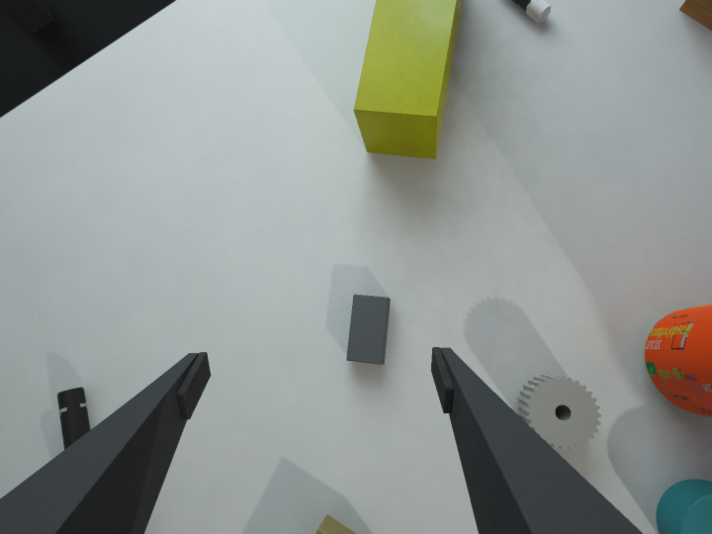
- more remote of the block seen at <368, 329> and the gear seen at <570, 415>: the block
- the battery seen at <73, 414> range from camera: 257 millimeters
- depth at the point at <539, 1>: 260 millimeters
